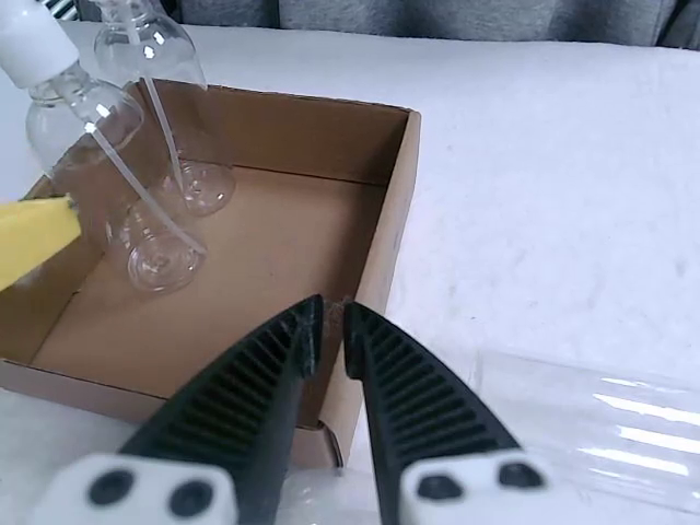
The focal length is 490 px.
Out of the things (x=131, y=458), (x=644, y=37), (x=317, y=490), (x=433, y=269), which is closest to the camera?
(x=131, y=458)

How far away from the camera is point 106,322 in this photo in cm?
24.9

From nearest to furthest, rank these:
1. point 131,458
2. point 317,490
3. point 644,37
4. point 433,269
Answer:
point 131,458 < point 317,490 < point 433,269 < point 644,37

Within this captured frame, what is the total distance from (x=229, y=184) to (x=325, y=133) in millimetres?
68

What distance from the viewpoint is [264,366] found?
4.28 inches

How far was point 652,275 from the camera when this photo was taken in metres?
0.268

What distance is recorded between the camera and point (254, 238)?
279 millimetres

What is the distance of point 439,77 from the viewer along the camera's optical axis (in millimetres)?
392

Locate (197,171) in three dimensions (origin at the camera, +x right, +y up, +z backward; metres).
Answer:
(-0.089, 0.051, -0.273)

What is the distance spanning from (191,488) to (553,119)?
0.352 metres

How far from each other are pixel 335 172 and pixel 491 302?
119 millimetres

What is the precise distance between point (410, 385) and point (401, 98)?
31.3cm

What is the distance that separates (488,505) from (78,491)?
0.059 m

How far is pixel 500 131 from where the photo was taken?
0.348 metres

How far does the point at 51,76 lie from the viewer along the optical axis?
0.168m

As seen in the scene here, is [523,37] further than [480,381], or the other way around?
[523,37]

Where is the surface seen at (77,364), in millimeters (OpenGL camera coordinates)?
(-134, -48, -234)

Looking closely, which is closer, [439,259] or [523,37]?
[439,259]

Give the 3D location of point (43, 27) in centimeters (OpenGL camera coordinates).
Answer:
(-10.5, 7.8, -16.2)

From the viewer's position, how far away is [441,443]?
0.088 m

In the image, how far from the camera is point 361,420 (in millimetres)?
204

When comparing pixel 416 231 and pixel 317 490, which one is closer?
pixel 317 490

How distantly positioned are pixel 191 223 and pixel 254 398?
0.199m
